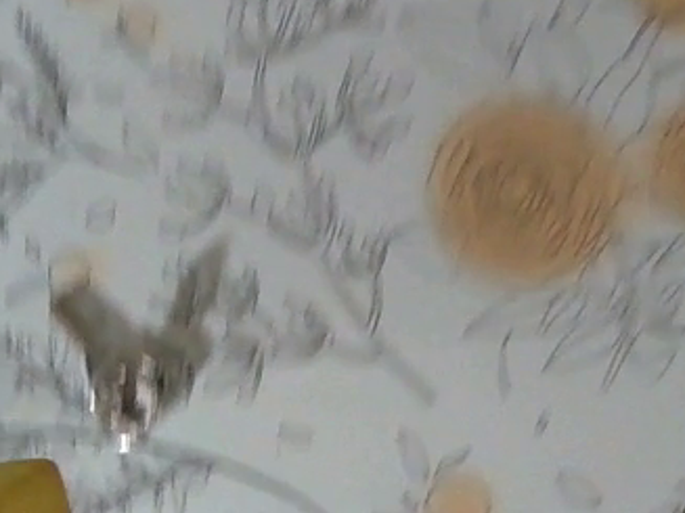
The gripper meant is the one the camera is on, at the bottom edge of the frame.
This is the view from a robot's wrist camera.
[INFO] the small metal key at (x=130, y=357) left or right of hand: left
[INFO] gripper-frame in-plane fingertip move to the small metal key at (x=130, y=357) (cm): left: 6, down: 3
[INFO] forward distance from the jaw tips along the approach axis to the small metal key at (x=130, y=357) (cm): 7
